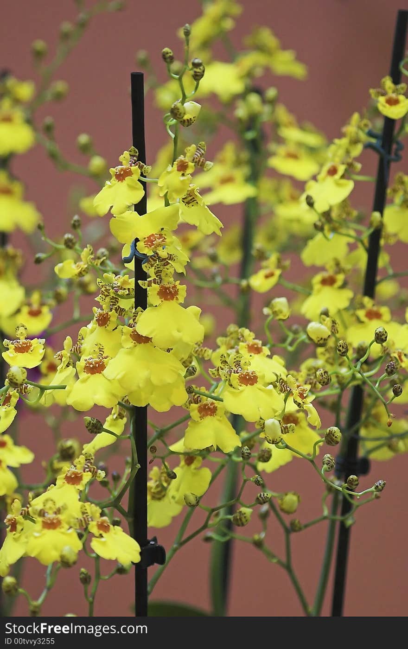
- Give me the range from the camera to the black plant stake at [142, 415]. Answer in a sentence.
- Looking through the camera, the black plant stake at [142, 415] is about 58.6 centimeters away.
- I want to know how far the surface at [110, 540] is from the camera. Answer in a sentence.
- By my estimate, the surface at [110, 540] is 56.4 centimeters from the camera.
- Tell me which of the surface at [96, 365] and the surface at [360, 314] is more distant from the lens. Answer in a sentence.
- Measured from the camera, the farther of the surface at [96, 365] and the surface at [360, 314] is the surface at [360, 314].
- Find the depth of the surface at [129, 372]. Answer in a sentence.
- The surface at [129, 372] lies at roughly 55.5 centimeters from the camera.
